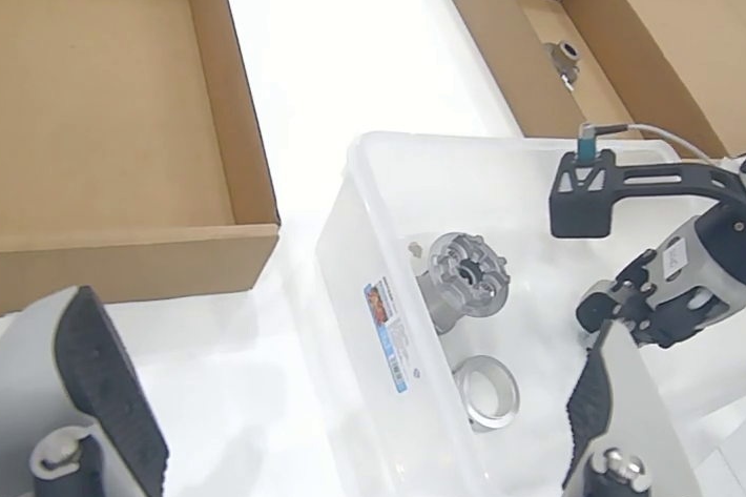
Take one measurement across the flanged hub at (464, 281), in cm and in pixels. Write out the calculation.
Actual size ~ 5.5 cm
Edges: (446, 233), (478, 317)
Apparent size = sqrt((478 - 446)**2 + (317 - 233)**2) = 90 px
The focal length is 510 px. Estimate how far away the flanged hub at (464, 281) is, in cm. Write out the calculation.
Depth = focal length * actual size / apparent size = 510 * 5.5 / 90 = 31.2 cm
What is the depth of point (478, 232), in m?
0.41
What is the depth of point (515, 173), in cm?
35.3
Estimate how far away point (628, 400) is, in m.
0.09
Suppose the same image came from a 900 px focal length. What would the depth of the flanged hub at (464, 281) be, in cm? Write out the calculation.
Depth = focal length * actual size / apparent size = 900 * 5.5 / 90 = 55.0 cm
